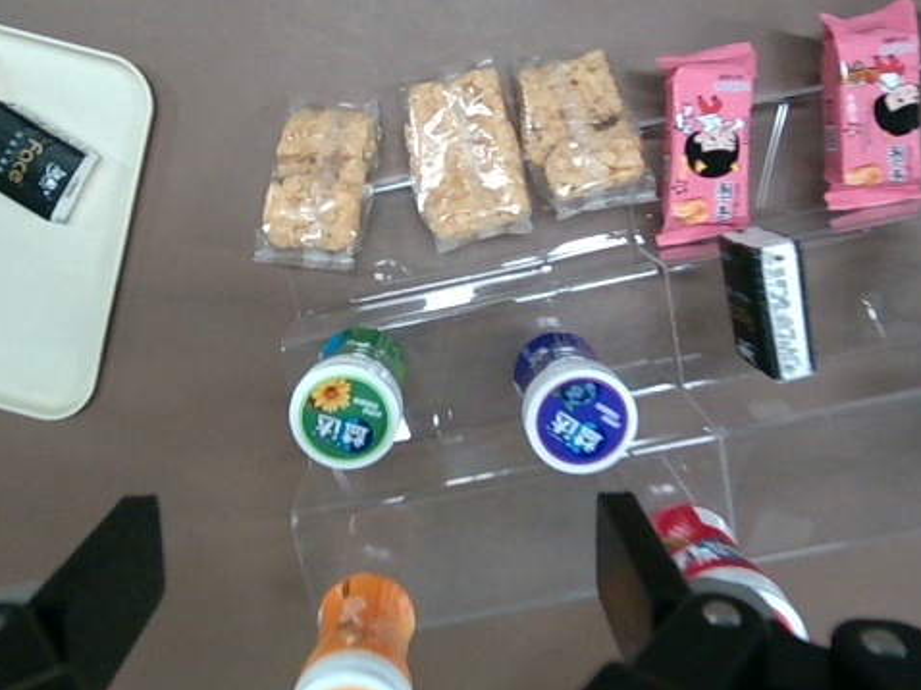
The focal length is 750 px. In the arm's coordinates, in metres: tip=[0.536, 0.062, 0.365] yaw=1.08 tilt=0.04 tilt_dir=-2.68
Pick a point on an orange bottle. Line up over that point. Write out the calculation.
Orange bottle: pixel (367, 619)
Spot straight below the gripper: (437, 265)
Gap right in the picture ≈ -0.031 m
Gap up in the picture ≈ -0.149 m
Picture right, in the arm's axes = (cos(yaw), sin(yaw)) = (cos(1.08), sin(1.08)) = (0.471, 0.882)
Picture up, in the arm's axes = (-sin(yaw), cos(yaw)) = (-0.882, 0.471)
Move = gap right × picture right + gap up × picture up = -0.031 × (0.471, 0.882) + (-0.149) × (-0.882, 0.471) = (0.117, -0.098) m
New position = tip + move = (0.536, 0.062) + (0.117, -0.098) = (0.653, -0.036) m
Length of the move = √(0.117² + (-0.098)²) = 0.153 m
Lined up before moving (within 0.02 m)? 0.153 ≥ 0.02, so no
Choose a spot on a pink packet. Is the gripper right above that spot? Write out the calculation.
Pink packet: pixel (708, 81)
Spot straight below the gripper: (437, 265)
Gap right in the picture ≈ 0.167 m
Gap up in the picture ≈ 0.116 m
Picture right, in the arm's axes = (cos(yaw), sin(yaw)) = (cos(1.08), sin(1.08)) = (0.471, 0.882)
Picture up, in the arm's axes = (-sin(yaw), cos(yaw)) = (-0.882, 0.471)
Move = gap right × picture right + gap up × picture up = 0.167 × (0.471, 0.882) + 0.116 × (-0.882, 0.471) = (-0.024, 0.202) m
New position = tip + move = (0.536, 0.062) + (-0.024, 0.202) = (0.512, 0.264) m
Length of the move = √((-0.024)² + 0.202²) = 0.203 m
Lined up (within 0.02 m)? 0.203 ≥ 0.02, so no
